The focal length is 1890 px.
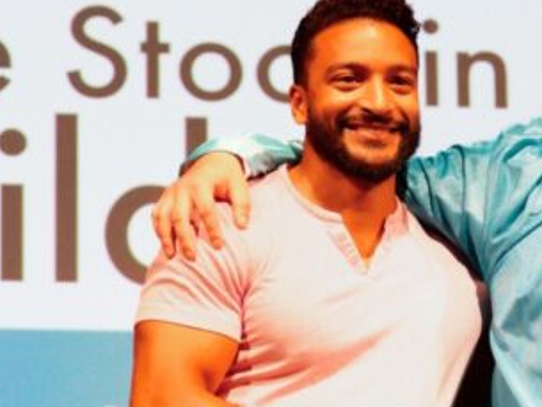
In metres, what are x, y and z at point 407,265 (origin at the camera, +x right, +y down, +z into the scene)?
(0.18, 0.08, 2.45)

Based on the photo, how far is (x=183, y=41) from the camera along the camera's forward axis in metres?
3.66

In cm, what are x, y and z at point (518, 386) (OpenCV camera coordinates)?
(32, 23, 242)

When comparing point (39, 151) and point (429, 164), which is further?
point (39, 151)

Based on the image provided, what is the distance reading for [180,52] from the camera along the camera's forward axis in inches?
144

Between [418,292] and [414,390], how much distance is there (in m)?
0.13

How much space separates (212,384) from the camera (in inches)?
91.6

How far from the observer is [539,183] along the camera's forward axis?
2.53 meters

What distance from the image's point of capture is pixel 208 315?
2.33 meters

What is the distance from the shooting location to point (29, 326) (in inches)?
139

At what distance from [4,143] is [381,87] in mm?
1344

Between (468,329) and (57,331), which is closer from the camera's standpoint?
(468,329)

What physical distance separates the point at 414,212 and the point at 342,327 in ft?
0.99

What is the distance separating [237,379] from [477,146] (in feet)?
1.73

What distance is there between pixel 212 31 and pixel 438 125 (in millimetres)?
472

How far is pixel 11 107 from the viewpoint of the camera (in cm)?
362

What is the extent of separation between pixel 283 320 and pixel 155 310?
158 mm

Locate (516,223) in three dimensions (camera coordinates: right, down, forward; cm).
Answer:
(33, 3, 251)

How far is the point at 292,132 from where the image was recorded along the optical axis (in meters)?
3.68

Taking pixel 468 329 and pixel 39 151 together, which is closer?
pixel 468 329

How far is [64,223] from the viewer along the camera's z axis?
3592 millimetres
